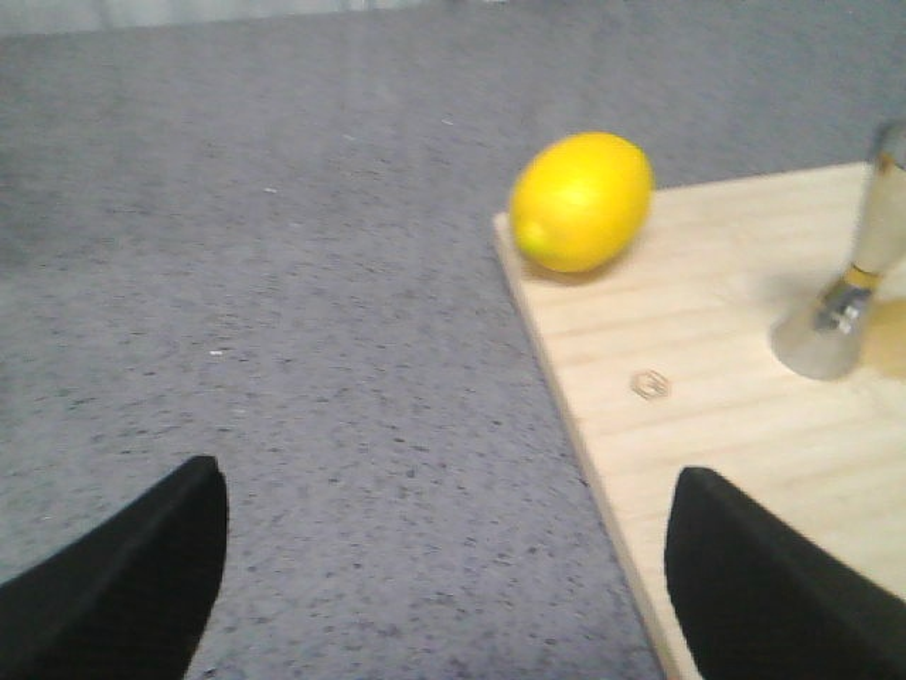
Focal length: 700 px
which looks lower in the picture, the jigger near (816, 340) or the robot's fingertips the robot's fingertips
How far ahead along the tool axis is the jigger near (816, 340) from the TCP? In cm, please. 19.7 cm
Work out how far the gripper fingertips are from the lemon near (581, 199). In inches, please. 9.4 in
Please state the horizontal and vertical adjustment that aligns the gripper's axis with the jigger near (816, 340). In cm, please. right 16.9 cm / down 5.4 cm
